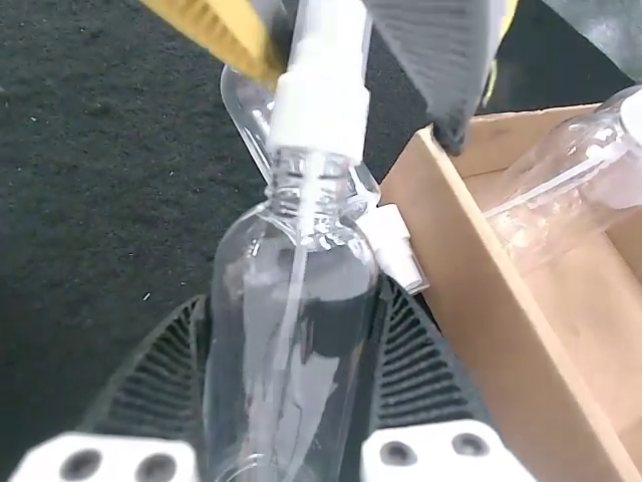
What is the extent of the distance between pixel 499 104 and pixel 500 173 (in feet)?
0.206

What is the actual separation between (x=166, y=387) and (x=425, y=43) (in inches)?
3.19

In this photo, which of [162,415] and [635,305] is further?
[635,305]

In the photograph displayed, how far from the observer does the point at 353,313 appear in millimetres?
115

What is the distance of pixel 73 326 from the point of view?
0.535 ft

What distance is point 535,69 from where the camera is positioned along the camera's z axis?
0.335m

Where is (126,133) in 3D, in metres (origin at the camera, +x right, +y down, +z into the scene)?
(-0.086, -0.047, 0.209)

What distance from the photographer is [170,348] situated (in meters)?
0.101

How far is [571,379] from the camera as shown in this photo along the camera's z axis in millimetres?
151

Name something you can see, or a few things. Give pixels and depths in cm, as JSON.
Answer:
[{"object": "held bottle", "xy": [302, 241], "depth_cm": 10.7}]

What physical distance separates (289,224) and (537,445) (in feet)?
0.432

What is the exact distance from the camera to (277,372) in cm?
11.3

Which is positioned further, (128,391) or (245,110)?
(245,110)

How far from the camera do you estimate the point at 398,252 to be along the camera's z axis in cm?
19.8

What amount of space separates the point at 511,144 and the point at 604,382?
126 mm

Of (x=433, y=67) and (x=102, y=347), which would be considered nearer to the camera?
(x=433, y=67)

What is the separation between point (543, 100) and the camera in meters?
0.317

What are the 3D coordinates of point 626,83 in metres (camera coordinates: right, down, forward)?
(0.248, -0.121, 0.363)
